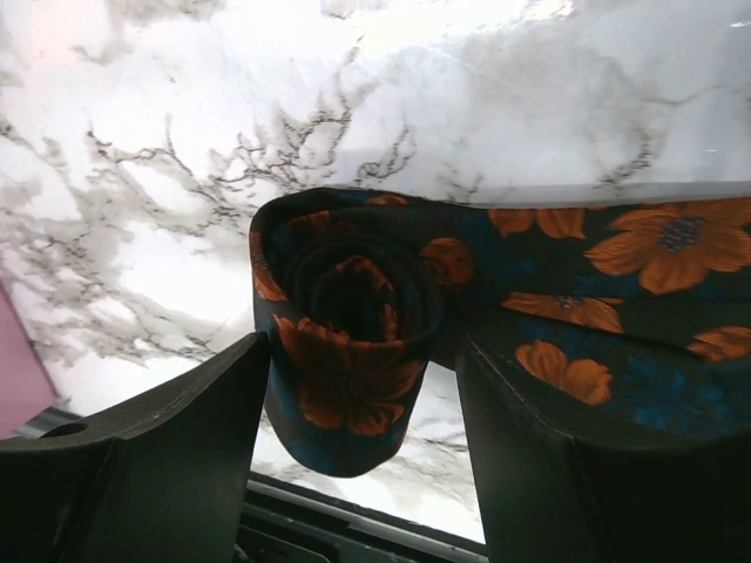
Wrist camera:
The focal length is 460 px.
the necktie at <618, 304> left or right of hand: Right.
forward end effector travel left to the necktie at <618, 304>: 16 millimeters.
